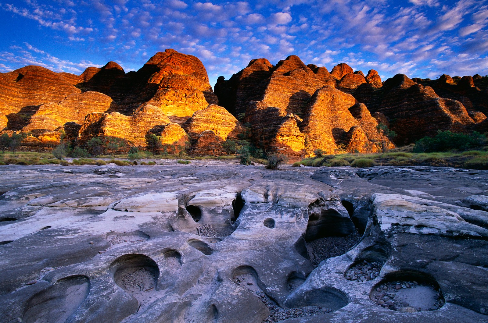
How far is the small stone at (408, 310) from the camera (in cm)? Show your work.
Edge pixels: (400, 309), (416, 310)
Real span ≈ 16.0 cm
Apparent span = √((416 - 400)² + (310 - 309)²) = 16 px
Focal length ≈ 220 px
Distance from the camera = focal length · real span / apparent span = 220 · 16.0 / 16 = 220.0 cm
